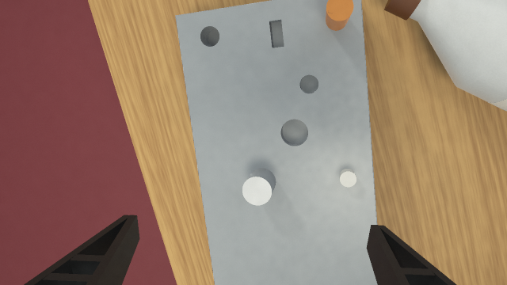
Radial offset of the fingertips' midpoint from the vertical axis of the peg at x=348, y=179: 0.038m
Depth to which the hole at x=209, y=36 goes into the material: 0.016m
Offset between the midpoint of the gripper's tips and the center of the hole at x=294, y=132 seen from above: 0.010m
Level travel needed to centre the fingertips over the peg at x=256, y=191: 0.027m
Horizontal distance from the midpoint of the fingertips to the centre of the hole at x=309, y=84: 0.039m
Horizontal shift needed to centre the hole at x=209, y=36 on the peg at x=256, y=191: 0.093m
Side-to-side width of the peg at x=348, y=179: 0.009m
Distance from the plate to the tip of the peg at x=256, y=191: 0.020m
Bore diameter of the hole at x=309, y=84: 0.011m
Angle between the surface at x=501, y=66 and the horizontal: 35°
